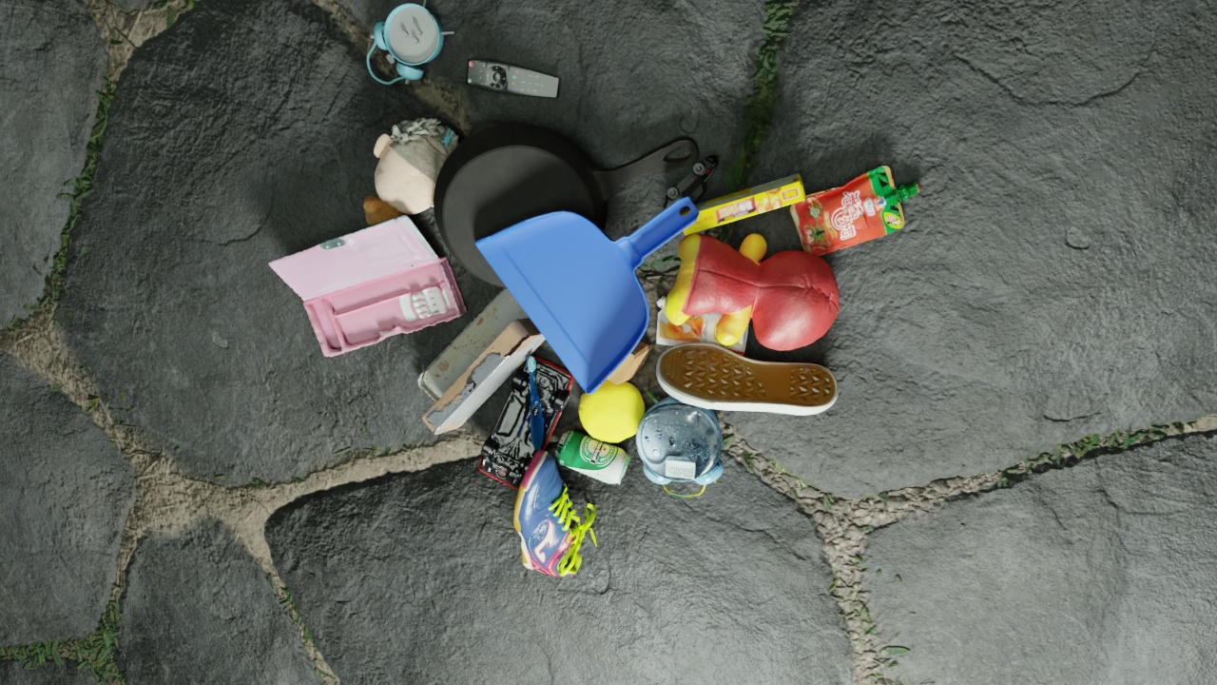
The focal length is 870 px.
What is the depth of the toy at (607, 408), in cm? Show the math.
Edge pixels: (577, 410), (645, 410)
True span ≈ 9.4 cm
Span in the image = 645 − 577 = 68 px
Depth = focal length × true span ÷ span in the image = 870 × 9.4 ÷ 68 = 120.3 cm
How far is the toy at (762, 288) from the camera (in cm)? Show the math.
Edge pixels: (677, 274), (838, 313)
True span ≈ 20.7 cm
Span in the image = √((838 − 677)² + (313 − 274)²) = 166 px
Depth = focal length × true span ÷ span in the image = 870 × 20.7 ÷ 166 = 108.5 cm
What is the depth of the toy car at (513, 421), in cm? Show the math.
Edge pixels: (553, 362), (500, 482)
True span ≈ 18.8 cm
Span in the image = √((553 − 500)² + (482 − 362)²) = 131 px
Depth = focal length × true span ÷ span in the image = 870 × 18.8 ÷ 131 = 124.9 cm
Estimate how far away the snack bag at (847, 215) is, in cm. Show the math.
Edge pixels: (798, 234), (920, 186)
True span ≈ 16.2 cm
Span in the image = √((920 − 798)² + (234 − 186)²) = 131 px
Depth = focal length × true span ÷ span in the image = 870 × 16.2 ÷ 131 = 107.6 cm
